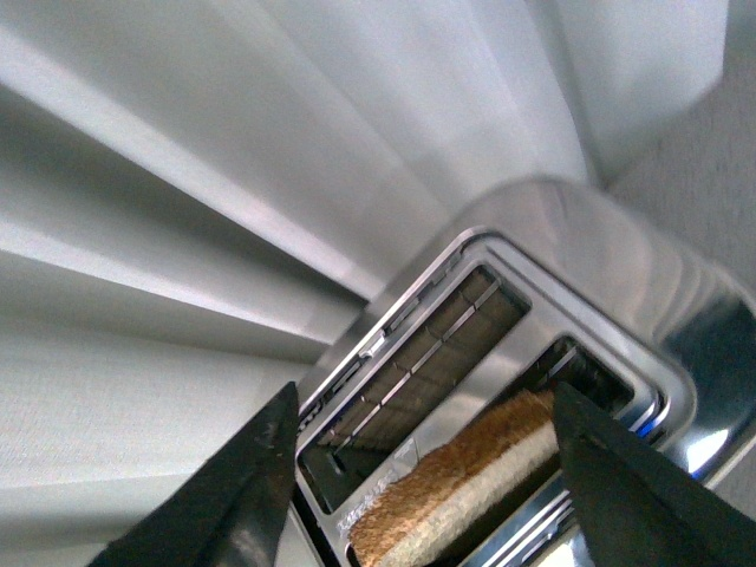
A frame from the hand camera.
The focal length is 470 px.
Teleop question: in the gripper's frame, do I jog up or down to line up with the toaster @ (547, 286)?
The gripper should go down.
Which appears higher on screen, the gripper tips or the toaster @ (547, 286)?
In the frame, the toaster @ (547, 286) appears higher than the gripper tips.
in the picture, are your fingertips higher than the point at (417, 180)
No.
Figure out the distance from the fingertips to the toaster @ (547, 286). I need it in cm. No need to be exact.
That's about 13 cm.
